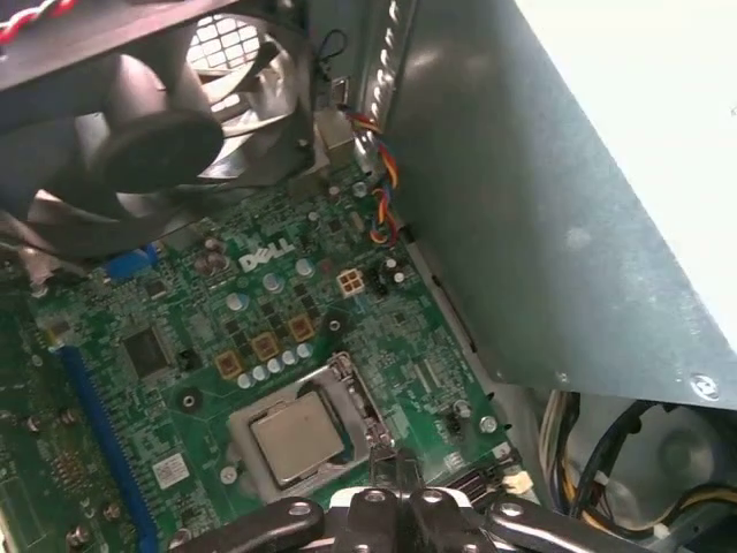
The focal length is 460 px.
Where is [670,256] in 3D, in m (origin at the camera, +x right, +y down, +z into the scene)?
(0.061, -0.005, 0.092)

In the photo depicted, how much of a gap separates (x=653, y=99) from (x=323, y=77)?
0.284 ft

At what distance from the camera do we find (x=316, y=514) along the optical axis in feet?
0.306

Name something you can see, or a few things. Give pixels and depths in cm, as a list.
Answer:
- cpu [297, 442]: 20.5 cm
- black fan [128, 128]: 11.2 cm
- grey power supply box [576, 173]: 10.6 cm
- green motherboard [289, 289]: 22.4 cm

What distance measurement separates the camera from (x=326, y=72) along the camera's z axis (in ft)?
0.443

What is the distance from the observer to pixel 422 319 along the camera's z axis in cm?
22.8

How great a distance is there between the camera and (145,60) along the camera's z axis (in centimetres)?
10.0

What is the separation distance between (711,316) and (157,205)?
170 millimetres

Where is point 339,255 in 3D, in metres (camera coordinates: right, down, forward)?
(-0.015, -0.014, 0.230)

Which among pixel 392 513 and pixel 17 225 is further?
pixel 17 225

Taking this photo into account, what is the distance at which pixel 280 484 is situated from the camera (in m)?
0.203

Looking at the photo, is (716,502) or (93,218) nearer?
(93,218)

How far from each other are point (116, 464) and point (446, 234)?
0.574 ft

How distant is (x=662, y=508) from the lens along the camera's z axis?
0.233 metres

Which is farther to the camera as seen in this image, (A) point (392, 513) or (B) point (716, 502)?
(B) point (716, 502)

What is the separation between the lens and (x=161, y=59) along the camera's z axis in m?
0.105

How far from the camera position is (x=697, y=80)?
97 millimetres
